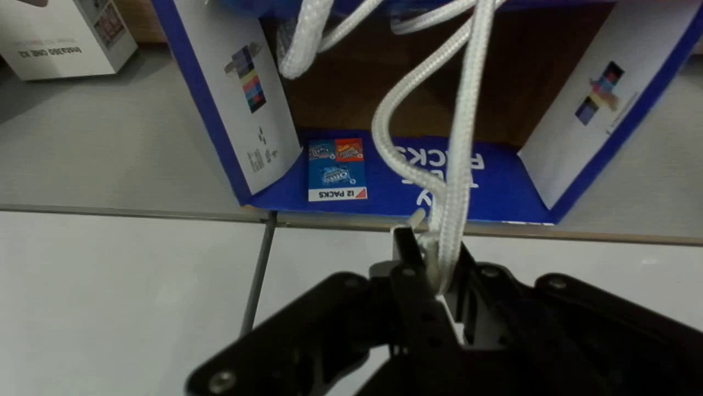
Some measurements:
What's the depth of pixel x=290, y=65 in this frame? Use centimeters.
21.1 centimeters
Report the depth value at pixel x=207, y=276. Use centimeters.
28.2 centimeters
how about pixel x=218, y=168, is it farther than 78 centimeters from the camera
No
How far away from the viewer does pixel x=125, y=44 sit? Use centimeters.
44.0 centimeters
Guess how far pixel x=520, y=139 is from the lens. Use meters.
0.357 meters
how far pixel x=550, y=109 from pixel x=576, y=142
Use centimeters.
4.6 centimeters
